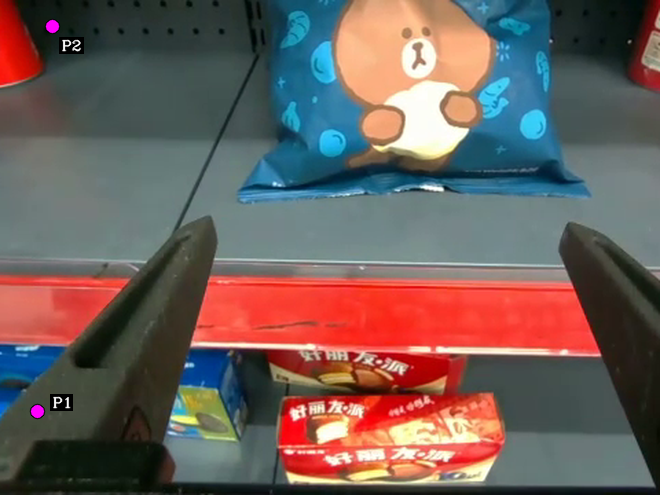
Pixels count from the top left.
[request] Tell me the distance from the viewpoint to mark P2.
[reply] 45.7 cm.
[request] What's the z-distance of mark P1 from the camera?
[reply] 6.9 cm.
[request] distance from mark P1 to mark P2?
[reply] 50.8 cm.
